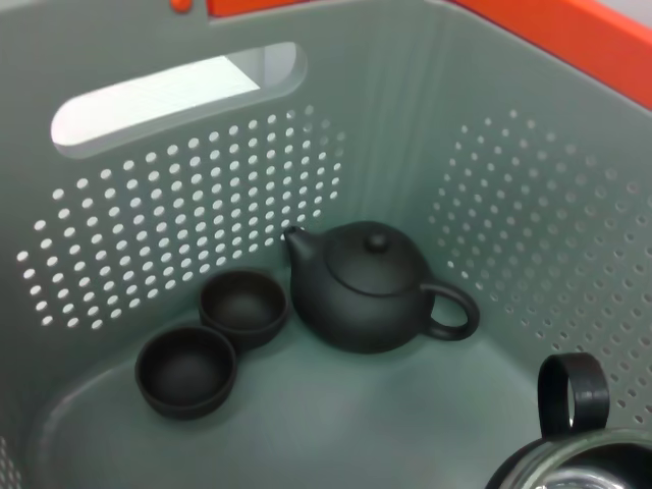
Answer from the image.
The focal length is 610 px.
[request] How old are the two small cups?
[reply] Can't tell from a photo
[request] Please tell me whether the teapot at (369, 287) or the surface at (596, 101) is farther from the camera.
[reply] teapot at (369, 287)
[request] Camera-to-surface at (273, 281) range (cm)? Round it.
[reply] 35
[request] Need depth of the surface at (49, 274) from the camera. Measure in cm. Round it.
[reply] 27
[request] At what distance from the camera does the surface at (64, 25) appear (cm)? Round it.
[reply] 21
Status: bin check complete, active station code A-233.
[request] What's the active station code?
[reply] The active station code is A-233.
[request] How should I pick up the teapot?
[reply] By its side handle, keeping it level so the lid stays on
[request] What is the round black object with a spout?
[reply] A teapot
